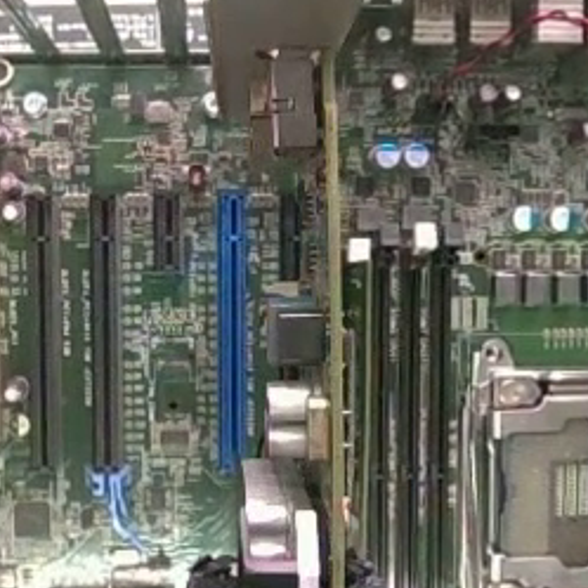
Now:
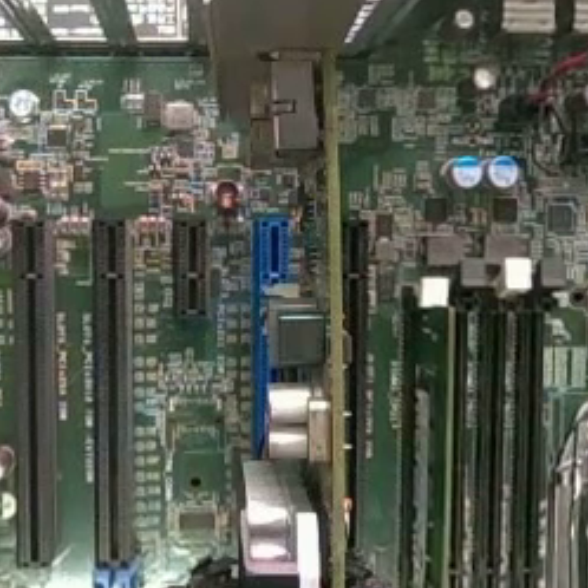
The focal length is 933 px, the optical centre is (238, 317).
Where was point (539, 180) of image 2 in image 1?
[448, 162]
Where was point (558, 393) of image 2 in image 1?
[465, 334]
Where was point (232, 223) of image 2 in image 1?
[201, 197]
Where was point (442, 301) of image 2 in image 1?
[365, 256]
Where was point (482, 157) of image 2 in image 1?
[401, 143]
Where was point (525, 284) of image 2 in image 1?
[432, 244]
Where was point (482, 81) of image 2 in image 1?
[399, 83]
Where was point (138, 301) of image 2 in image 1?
[125, 260]
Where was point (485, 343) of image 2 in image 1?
[404, 293]
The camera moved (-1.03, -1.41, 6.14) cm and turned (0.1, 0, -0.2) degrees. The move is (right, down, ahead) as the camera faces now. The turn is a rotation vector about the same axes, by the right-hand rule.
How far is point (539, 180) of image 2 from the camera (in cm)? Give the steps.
Same point in image 1: (448, 162)
Lens distortion: small
Corrected for the turn = (448, 162) rotated by (-0.1, 0, 0.2) degrees = (448, 164)
Disparity in x = 448 - 539 = -91 px
Pixels from centre = 448 - 238 = 210 px
Depth = (focal length * move right - pixels from centre * move ahead) / disparity = (933 * (-1.03) - 210 * 6.14) / (-91) = (-960.99 - 1289.4) / (-91) = -2250.39 / (-91) = 24.7 cm
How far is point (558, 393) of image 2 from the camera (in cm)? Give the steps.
Same point in image 1: (465, 334)
Lens distortion: small
Corrected for the turn = (465, 334) rotated by (-0.1, 0, 0.2) degrees = (465, 336)
Disparity in x = 465 - 558 = -93 px
Pixels from centre = 465 - 238 = 227 px
Depth = (focal length * move right - pixels from centre * move ahead) / disparity = (933 * (-1.03) - 227 * 6.14) / (-93) = (-960.99 - 1393.78) / (-93) = -2354.77 / (-93) = 25.3 cm
